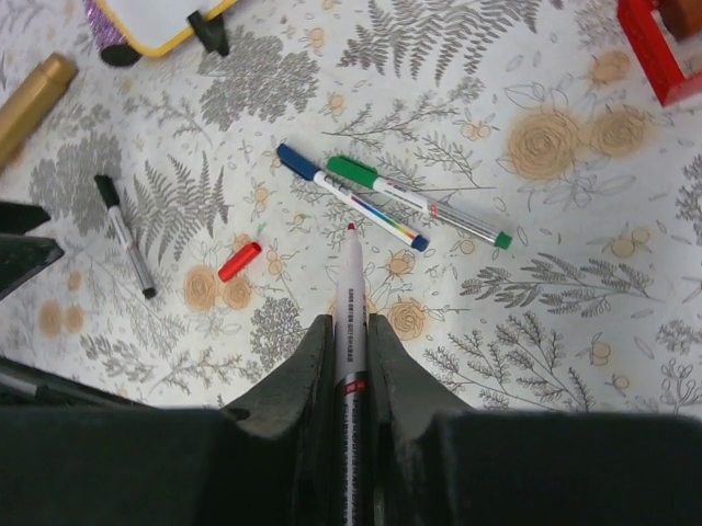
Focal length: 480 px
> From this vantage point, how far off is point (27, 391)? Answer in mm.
509 mm.
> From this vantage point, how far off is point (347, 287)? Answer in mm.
145 mm.
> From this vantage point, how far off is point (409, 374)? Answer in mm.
96 mm.
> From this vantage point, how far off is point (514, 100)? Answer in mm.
300 mm.
